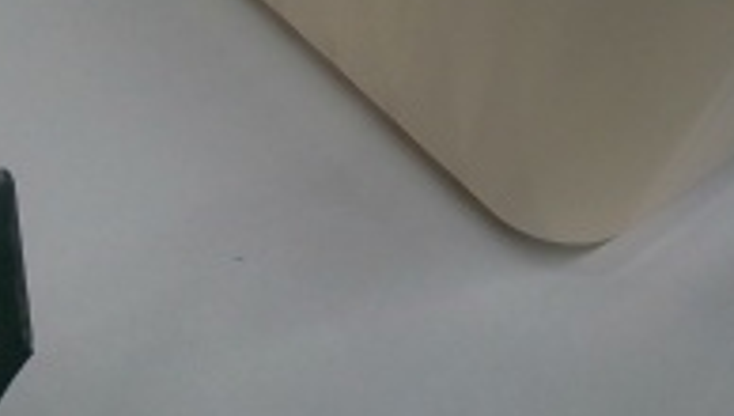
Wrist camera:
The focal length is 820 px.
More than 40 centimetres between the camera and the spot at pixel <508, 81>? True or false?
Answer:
False.
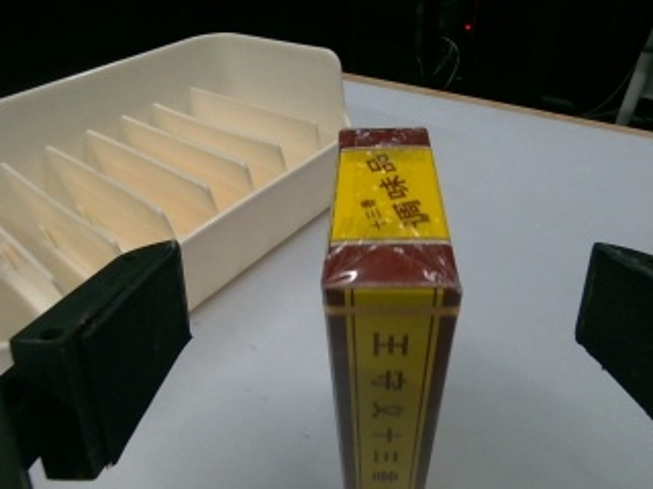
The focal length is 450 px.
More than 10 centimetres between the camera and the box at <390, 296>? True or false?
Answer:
False.
